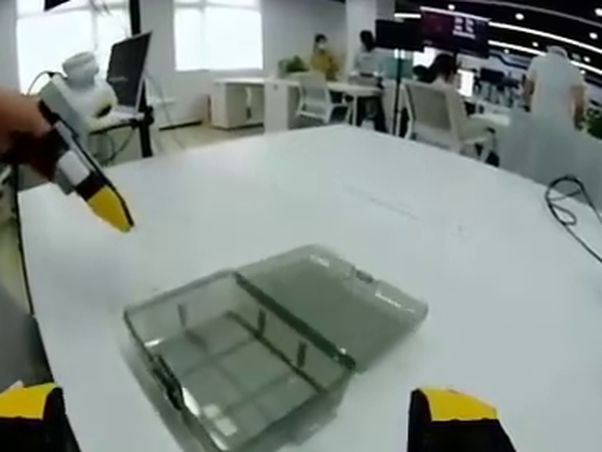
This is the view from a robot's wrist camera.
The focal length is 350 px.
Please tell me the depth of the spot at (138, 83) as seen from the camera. 82.2 cm
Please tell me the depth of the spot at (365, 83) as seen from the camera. 407.9 cm
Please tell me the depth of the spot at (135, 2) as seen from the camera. 85.0 cm
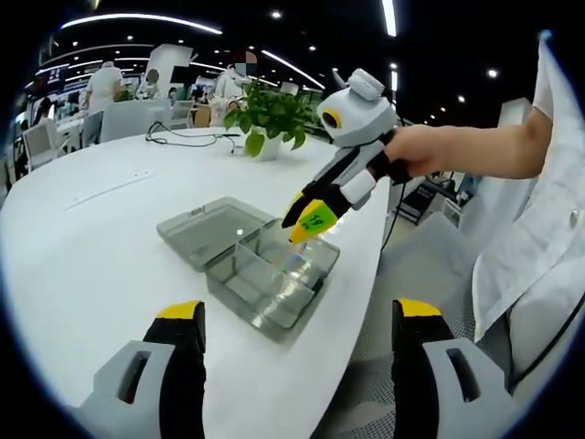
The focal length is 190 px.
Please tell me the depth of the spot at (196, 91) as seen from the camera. 369.6 cm
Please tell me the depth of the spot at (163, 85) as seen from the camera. 221.0 cm
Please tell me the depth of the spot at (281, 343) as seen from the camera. 18.5 cm
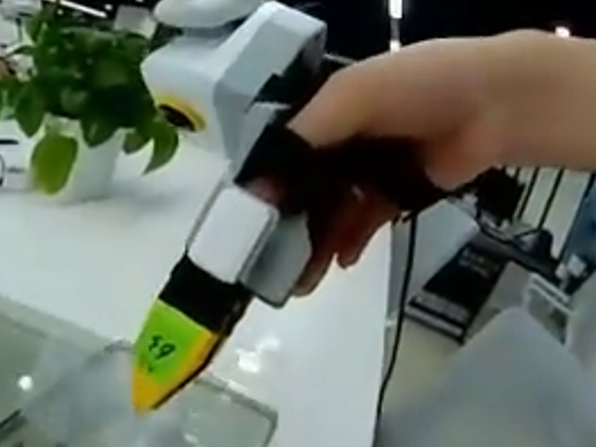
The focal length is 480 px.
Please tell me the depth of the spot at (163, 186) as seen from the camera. 96.8 cm
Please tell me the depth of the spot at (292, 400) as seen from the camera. 38.0 cm
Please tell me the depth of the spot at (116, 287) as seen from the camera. 45.8 cm
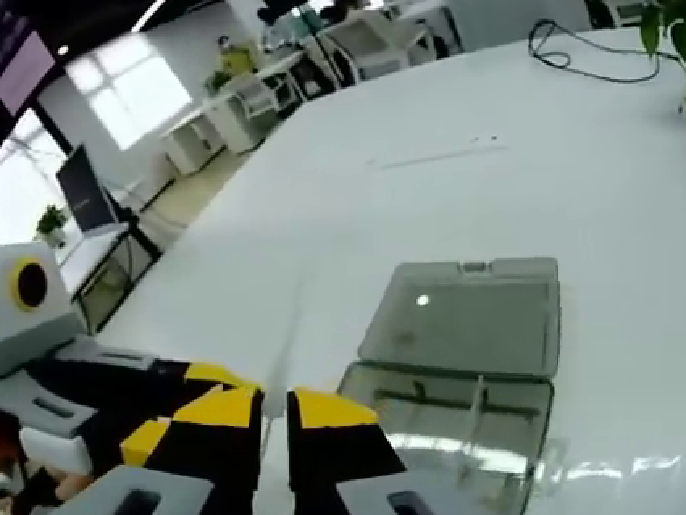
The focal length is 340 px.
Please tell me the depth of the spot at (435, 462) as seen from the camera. 22.1 cm
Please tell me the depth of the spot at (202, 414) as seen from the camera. 7.5 cm
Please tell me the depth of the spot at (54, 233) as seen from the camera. 217.3 cm
